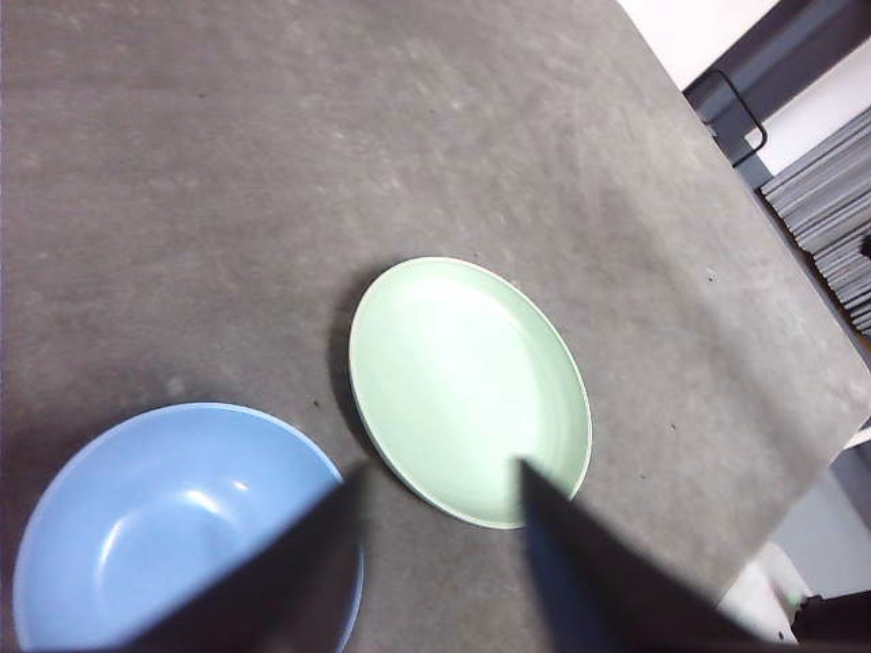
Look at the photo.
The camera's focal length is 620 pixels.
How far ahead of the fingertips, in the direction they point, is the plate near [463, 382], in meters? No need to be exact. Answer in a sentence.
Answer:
Projected onto the approach axis, the distance from the fingertips to the plate near [463, 382] comes to 0.29m.
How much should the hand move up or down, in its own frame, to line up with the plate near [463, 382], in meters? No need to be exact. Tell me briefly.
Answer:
Move 0.12m down.
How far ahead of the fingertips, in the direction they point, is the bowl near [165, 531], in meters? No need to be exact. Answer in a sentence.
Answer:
Projected onto the approach axis, the distance from the fingertips to the bowl near [165, 531] comes to 0.14m.
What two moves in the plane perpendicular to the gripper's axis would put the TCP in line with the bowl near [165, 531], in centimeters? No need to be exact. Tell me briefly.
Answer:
Move the gripper 13cm left and 12cm down.
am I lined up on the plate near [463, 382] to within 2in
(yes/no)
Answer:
no
